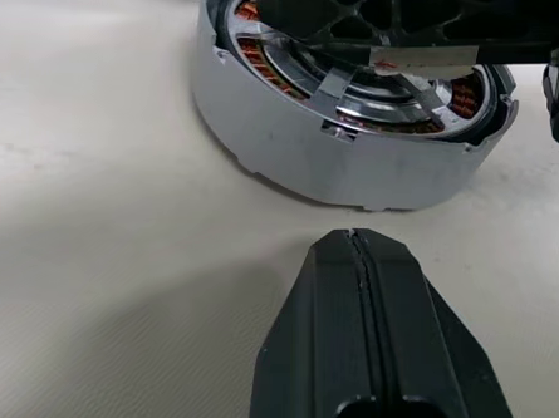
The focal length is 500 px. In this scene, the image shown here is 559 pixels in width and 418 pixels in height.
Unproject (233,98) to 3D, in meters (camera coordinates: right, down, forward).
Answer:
(-0.011, -0.027, 0.121)

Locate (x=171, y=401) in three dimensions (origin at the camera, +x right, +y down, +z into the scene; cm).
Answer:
(-1.9, 3.4, 8.9)

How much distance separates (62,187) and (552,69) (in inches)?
4.38

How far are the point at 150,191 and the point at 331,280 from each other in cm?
6.2

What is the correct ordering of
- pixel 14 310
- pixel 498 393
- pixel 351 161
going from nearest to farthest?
pixel 498 393
pixel 14 310
pixel 351 161

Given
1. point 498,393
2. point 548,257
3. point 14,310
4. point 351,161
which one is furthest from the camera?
point 548,257

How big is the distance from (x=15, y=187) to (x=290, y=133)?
0.061m

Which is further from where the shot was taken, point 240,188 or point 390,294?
point 240,188

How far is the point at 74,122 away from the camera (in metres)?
0.126

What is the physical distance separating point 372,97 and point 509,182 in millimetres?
63

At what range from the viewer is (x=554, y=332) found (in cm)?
12.0

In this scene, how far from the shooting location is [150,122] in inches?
5.24

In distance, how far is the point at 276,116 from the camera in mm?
114

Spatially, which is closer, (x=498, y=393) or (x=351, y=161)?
(x=498, y=393)

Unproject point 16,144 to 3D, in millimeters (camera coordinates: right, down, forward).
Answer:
(-60, -15, 117)

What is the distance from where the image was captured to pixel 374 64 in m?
0.119

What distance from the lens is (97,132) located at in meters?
0.126

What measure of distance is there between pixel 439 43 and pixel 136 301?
82 millimetres

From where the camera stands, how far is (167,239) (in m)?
0.111

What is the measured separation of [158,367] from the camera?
0.303 ft

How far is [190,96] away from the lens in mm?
144

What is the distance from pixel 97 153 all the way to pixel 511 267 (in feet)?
0.364

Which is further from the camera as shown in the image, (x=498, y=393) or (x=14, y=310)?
(x=14, y=310)
